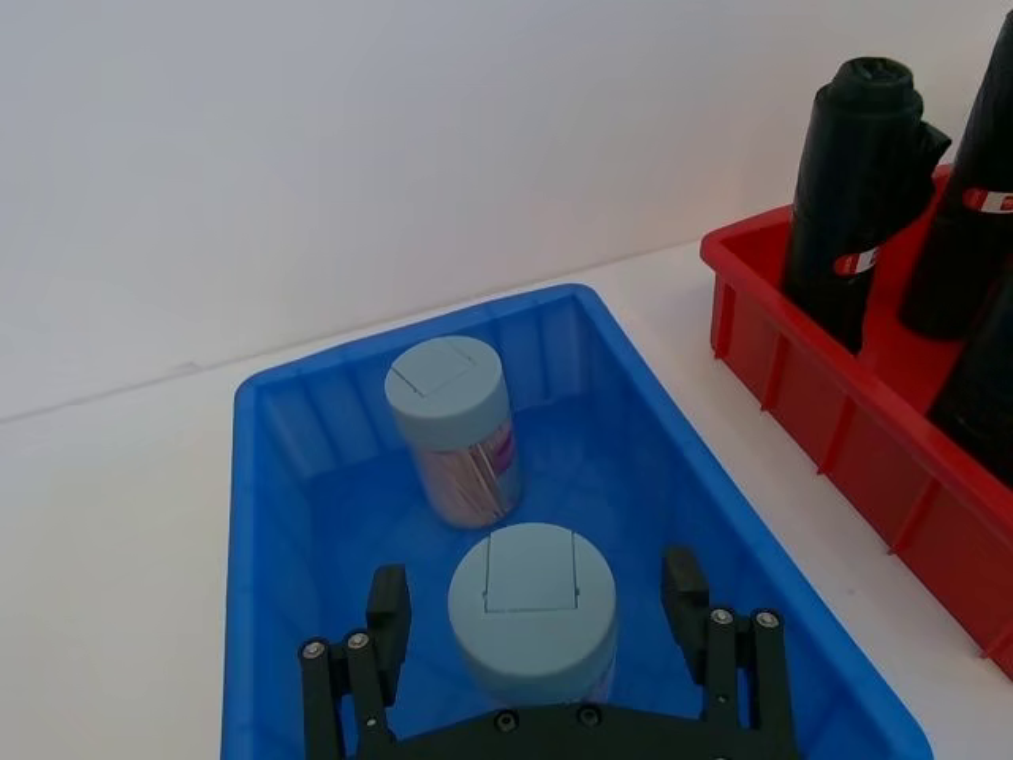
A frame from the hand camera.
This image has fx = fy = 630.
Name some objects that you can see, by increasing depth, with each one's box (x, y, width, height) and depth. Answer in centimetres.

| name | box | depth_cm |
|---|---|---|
| black plastic bag roll | [782, 57, 168, 296] | 23.1 |
| toothpick container | [385, 336, 136, 191] | 23.9 |
| red plastic bin | [701, 207, 312, 471] | 25.5 |
| black plastic bag roll | [901, 13, 112, 326] | 30.0 |
| blue plastic bin | [222, 285, 710, 475] | 31.1 |

